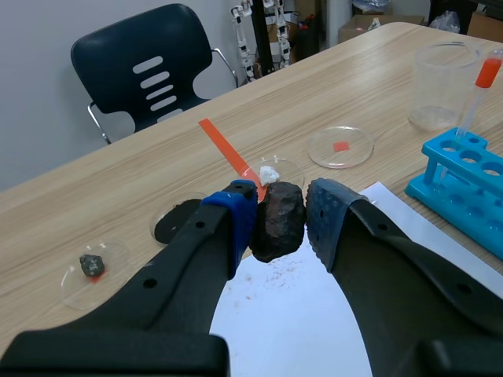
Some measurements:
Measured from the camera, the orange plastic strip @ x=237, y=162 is 465 mm away.
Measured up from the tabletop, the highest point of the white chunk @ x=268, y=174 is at 16 mm.
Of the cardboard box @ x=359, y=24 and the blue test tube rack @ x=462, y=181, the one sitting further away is the cardboard box.
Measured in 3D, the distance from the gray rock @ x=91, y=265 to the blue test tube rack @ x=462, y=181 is 430 mm.
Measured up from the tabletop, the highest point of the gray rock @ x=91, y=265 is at 24 mm.
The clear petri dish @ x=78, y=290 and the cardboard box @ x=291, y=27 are 2082 mm apart.
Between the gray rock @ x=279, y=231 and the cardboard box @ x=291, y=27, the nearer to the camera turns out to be the gray rock.
